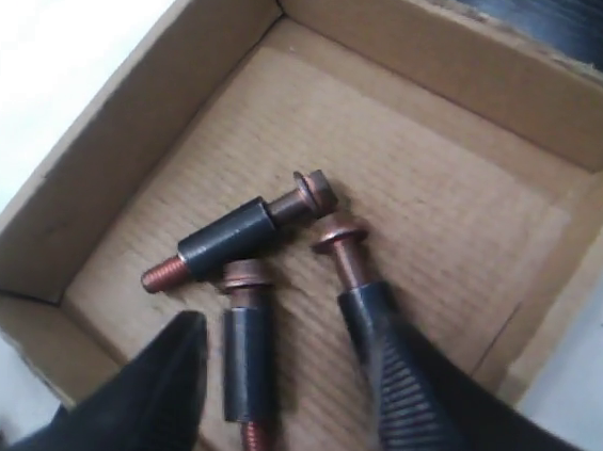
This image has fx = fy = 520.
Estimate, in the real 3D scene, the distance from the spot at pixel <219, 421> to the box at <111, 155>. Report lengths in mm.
~102 mm
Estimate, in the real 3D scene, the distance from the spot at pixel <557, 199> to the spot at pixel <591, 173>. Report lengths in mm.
~14 mm
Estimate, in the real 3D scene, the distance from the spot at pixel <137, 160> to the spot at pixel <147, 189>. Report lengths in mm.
~14 mm
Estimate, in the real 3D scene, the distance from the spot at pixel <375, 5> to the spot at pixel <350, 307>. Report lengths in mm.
~103 mm
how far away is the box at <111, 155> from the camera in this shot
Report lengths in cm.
~19.1 cm
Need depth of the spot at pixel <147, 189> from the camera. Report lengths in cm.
~21.1 cm
